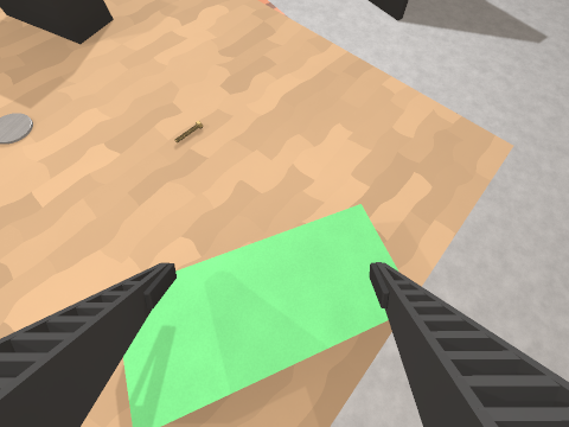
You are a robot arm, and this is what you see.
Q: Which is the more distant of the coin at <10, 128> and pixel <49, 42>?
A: pixel <49, 42>
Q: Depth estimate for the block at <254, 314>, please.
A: ~12.4 centimetres
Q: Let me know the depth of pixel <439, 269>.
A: ~108.3 centimetres
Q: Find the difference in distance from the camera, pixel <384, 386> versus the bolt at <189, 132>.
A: ~72.3 centimetres
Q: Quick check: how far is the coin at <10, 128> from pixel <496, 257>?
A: ~137.7 centimetres
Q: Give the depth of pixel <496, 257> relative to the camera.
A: ~109.6 centimetres
